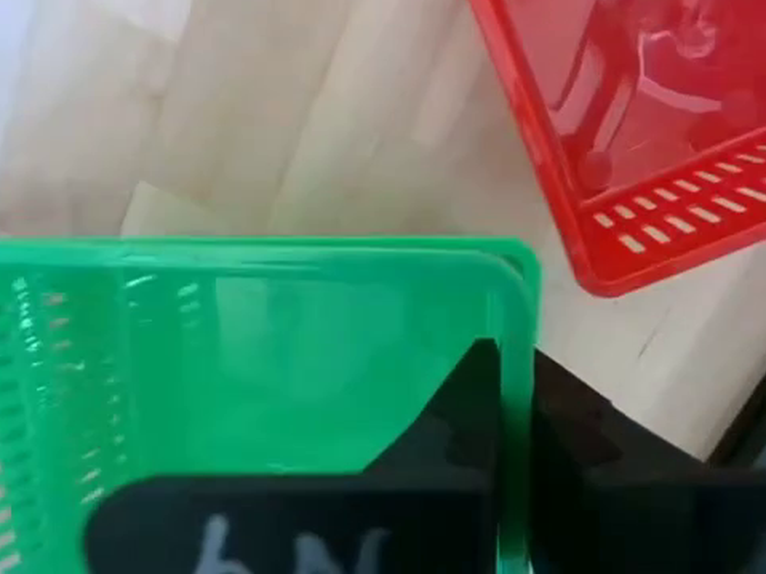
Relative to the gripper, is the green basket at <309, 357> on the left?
yes

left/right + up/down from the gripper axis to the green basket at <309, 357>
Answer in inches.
2 inches to the left, 1 inch down

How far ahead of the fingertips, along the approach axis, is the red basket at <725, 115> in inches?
approx. 3 inches

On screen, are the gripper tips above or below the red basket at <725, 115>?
below

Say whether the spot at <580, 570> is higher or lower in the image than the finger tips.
lower

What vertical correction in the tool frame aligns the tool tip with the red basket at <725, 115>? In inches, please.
2 inches up

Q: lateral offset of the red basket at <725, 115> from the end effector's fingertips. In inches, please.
3 inches to the right

